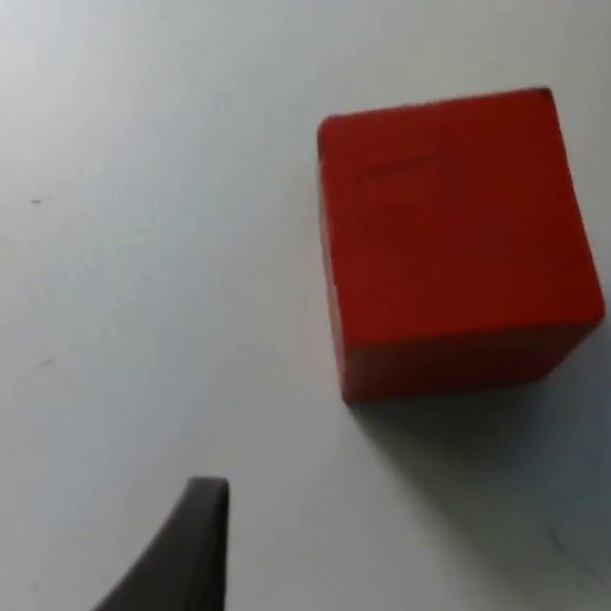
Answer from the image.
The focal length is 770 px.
1. What's the cube's width in centimeters? Answer in a sentence.
It measures about 4.9 cm.
2. Quick one: depth of the cube in centimeters? Tell me briefly.
Around 14.9 cm.
